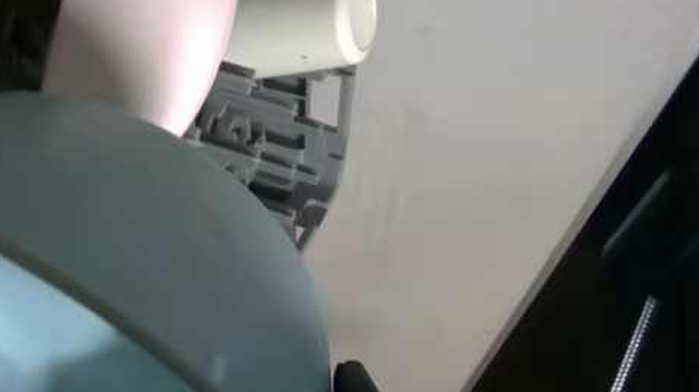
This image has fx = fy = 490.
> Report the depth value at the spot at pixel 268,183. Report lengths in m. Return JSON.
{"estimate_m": 0.495}
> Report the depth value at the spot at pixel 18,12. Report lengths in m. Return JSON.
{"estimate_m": 0.195}
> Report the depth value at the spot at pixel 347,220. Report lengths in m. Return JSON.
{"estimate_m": 0.716}
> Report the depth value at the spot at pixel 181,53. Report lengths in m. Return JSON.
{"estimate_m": 0.146}
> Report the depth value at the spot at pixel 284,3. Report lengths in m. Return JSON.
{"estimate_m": 0.276}
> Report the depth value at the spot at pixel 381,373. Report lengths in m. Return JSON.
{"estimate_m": 1.032}
